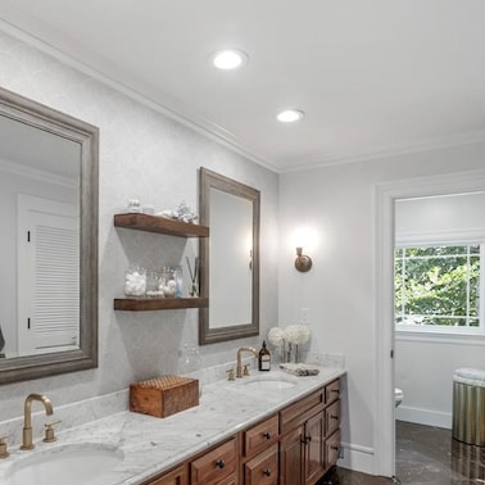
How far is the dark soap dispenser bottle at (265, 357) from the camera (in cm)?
329.1
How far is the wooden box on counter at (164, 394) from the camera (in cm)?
218.8
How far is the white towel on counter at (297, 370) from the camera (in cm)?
323.1
